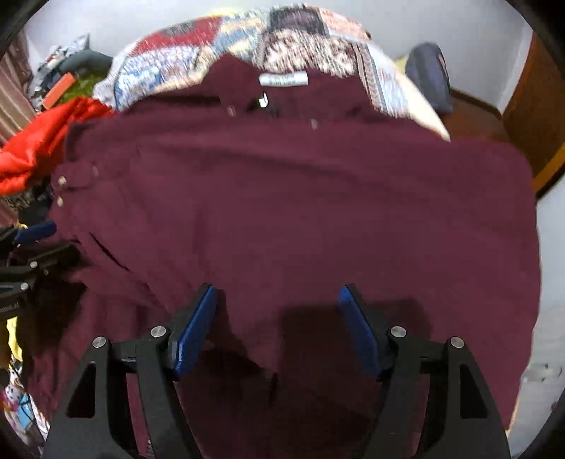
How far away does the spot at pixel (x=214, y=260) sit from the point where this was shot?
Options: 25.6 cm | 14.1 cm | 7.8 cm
14.1 cm
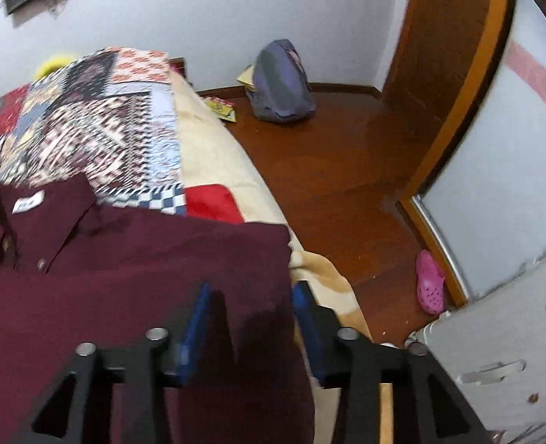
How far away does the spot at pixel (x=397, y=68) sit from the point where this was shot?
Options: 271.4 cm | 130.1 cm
130.1 cm
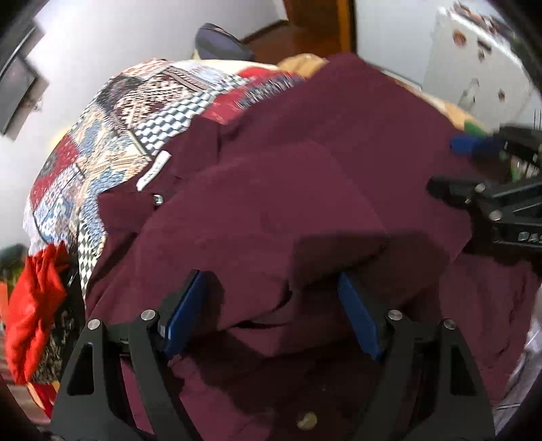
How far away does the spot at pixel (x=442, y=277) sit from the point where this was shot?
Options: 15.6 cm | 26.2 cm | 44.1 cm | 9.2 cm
9.2 cm
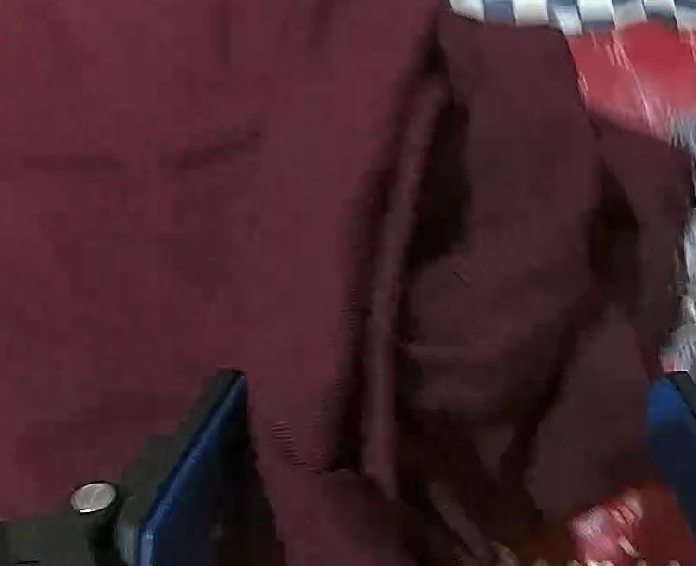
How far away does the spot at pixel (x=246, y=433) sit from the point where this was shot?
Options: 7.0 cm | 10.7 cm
10.7 cm
